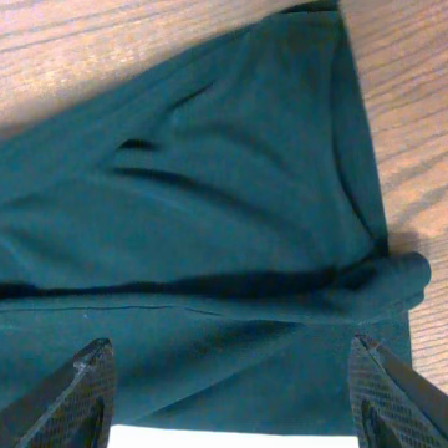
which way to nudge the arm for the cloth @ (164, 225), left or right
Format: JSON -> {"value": "left"}
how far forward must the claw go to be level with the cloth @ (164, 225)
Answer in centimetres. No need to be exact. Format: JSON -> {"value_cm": 18}
